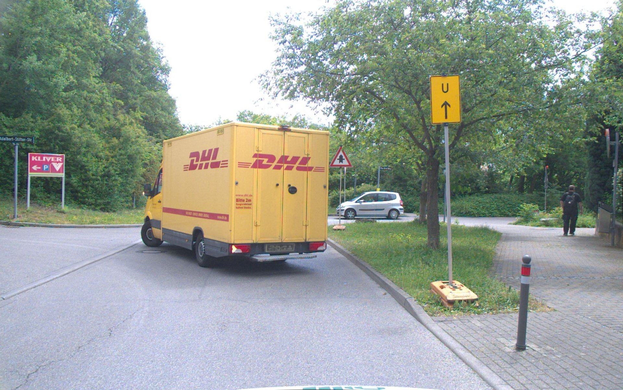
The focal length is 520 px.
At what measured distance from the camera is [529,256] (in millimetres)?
12024

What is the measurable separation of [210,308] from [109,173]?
16974 mm

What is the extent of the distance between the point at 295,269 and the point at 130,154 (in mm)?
15314

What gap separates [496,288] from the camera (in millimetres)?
7387

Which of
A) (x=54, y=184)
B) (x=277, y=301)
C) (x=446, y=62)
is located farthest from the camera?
(x=54, y=184)

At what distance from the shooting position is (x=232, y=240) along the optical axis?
9148mm

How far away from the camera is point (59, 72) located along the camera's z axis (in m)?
20.9

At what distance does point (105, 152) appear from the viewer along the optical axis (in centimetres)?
2229

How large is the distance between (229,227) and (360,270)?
2842mm

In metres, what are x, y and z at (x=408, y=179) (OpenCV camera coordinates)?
(6.33, -0.83, 36.27)

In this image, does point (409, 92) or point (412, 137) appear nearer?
point (409, 92)

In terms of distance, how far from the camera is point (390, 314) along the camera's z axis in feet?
22.3

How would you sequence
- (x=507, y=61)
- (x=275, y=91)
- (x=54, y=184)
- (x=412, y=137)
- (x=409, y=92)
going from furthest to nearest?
(x=54, y=184), (x=275, y=91), (x=412, y=137), (x=409, y=92), (x=507, y=61)

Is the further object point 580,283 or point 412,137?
point 412,137

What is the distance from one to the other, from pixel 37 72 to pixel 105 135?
4.48 meters

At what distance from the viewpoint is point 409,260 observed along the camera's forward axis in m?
10.1

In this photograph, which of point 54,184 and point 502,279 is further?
point 54,184

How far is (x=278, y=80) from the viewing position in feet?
44.5

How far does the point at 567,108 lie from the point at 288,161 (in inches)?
227

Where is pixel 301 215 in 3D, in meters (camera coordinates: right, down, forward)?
(-0.28, 0.43, 9.88)

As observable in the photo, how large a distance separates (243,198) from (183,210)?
302cm

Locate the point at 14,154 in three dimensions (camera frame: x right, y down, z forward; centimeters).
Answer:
(-1139, -134, 1973)

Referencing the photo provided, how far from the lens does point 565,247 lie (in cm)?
1425
